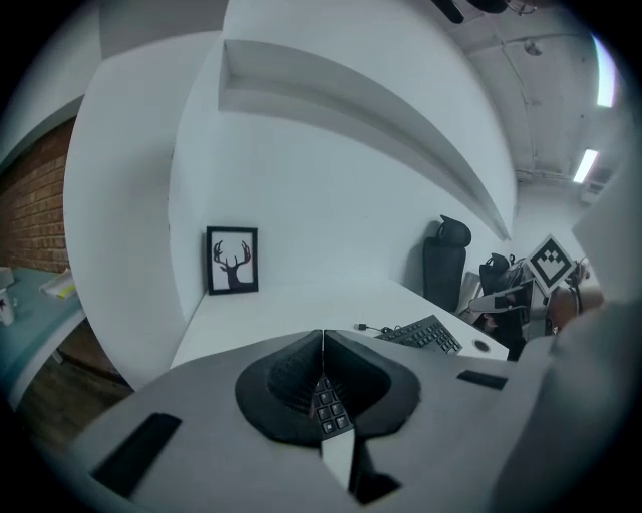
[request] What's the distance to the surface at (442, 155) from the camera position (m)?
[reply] 0.622 m
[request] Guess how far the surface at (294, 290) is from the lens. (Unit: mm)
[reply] 506 mm
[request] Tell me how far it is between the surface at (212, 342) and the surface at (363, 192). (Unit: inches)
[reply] 25.7 in
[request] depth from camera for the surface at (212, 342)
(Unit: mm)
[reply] 237 mm
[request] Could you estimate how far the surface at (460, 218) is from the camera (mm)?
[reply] 951 mm
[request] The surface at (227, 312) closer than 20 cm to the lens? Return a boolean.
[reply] false
